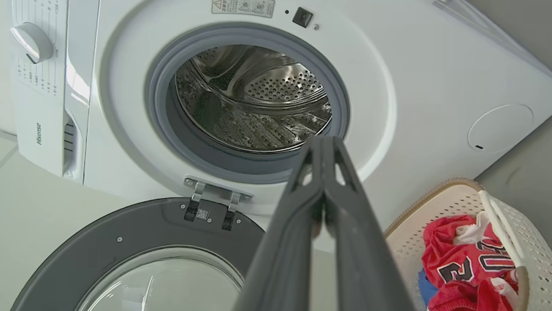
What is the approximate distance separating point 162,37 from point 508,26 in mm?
749

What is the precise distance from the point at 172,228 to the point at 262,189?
0.607 ft

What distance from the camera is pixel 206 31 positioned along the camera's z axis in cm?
44.3

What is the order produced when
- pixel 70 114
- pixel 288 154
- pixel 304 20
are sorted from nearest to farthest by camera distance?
pixel 304 20
pixel 70 114
pixel 288 154

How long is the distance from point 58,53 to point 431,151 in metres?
0.63

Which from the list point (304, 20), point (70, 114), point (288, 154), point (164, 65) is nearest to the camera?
point (304, 20)

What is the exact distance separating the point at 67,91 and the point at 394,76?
0.52m

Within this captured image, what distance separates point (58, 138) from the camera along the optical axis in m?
0.61

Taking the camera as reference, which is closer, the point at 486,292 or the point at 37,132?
the point at 486,292

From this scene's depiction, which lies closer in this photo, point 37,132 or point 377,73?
point 377,73

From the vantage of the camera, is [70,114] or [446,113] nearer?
[446,113]

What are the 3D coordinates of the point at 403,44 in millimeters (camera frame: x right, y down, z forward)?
(177, -155, 405)

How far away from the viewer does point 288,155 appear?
687 millimetres

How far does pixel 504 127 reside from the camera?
49.6 centimetres

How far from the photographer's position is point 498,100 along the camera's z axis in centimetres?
45.8

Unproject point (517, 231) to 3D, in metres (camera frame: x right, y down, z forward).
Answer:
(0.333, 0.107, 0.398)

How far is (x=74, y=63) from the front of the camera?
0.50 meters

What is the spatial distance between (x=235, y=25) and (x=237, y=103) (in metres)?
0.55

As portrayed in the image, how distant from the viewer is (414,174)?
0.59 metres

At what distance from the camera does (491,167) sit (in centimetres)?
59.5

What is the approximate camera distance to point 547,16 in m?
0.55

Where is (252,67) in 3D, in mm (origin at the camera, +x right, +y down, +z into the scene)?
(-68, -255, 902)

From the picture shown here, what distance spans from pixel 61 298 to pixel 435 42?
68.7cm
